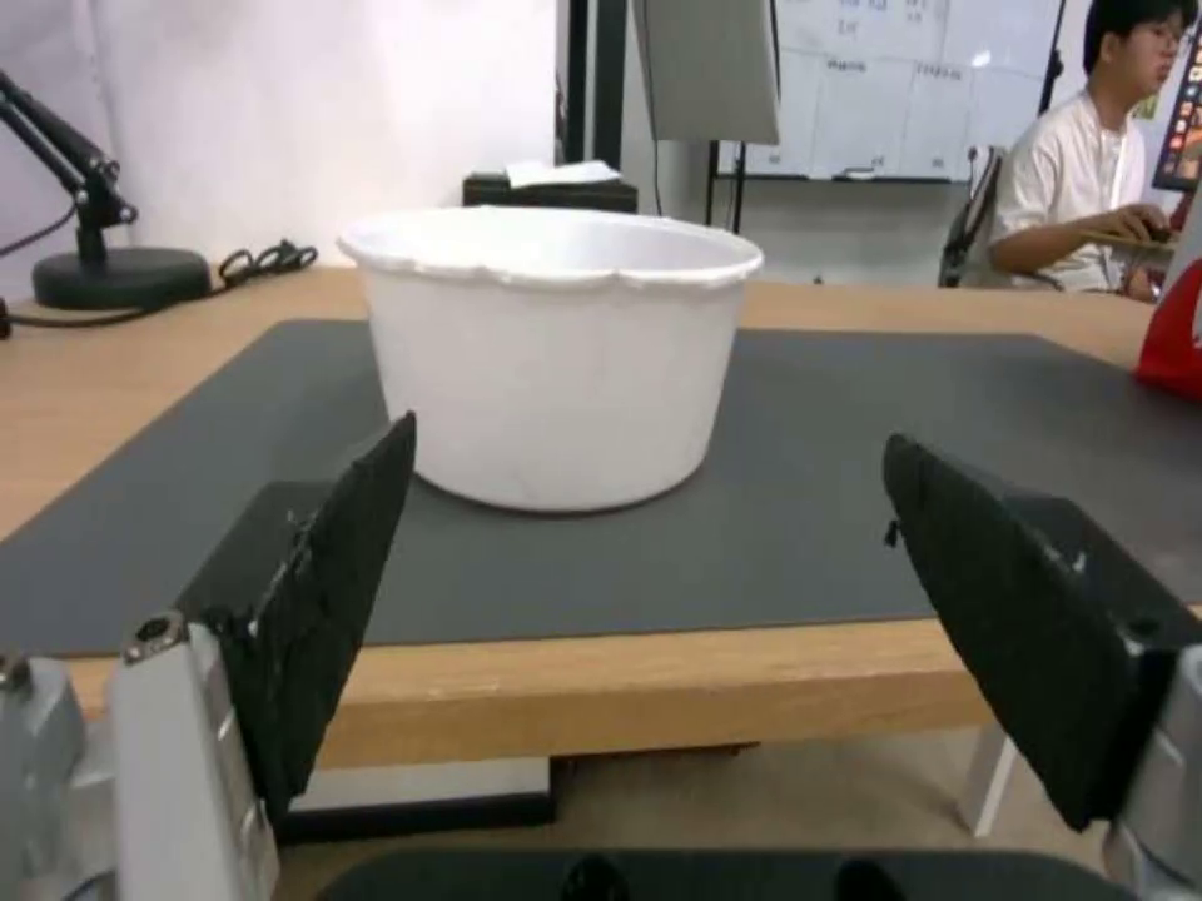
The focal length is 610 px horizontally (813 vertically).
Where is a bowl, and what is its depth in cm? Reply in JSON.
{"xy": [551, 352], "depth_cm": 27.0}
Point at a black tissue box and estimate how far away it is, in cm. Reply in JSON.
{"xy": [544, 189], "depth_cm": 68.6}
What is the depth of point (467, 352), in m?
0.274
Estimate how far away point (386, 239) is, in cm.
37.1
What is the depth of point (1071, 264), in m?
1.770
